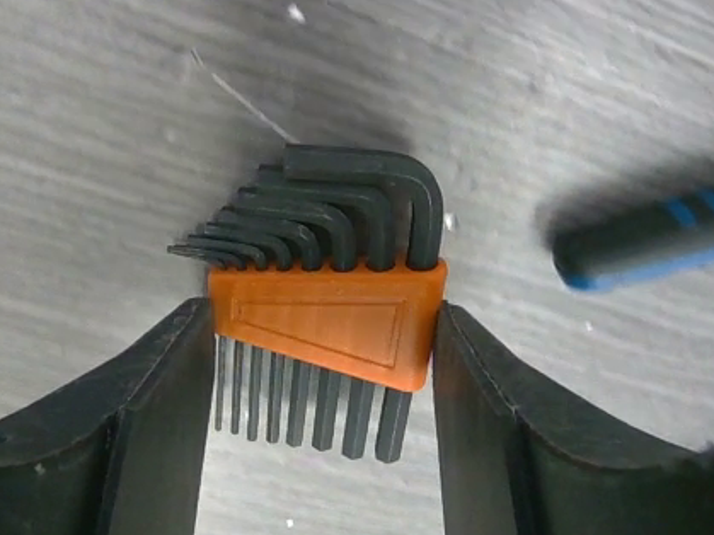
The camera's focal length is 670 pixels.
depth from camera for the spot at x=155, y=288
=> Roughly 0.151 m.
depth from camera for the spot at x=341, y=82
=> Roughly 0.129 m.
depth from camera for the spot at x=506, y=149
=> Roughly 0.141 m.
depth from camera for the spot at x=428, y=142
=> Roughly 0.138 m.
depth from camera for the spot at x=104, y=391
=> Roughly 0.092 m.
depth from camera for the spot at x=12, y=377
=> Roughly 0.160 m.
